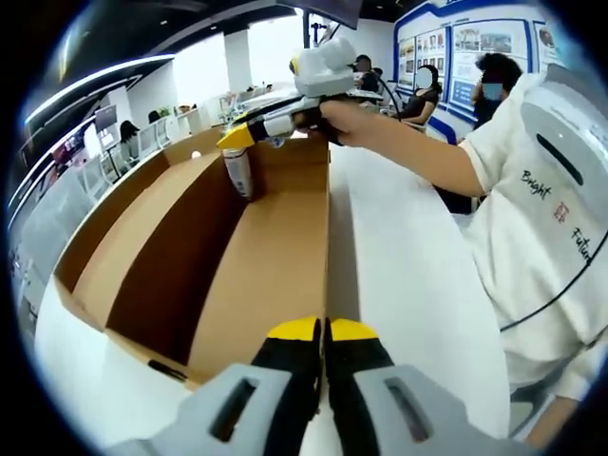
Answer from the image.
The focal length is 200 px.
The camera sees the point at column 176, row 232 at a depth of 16.2 centimeters.
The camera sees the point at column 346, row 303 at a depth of 18.7 centimeters.
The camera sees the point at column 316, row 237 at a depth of 23.4 centimeters.
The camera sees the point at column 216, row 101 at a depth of 347.7 centimeters.
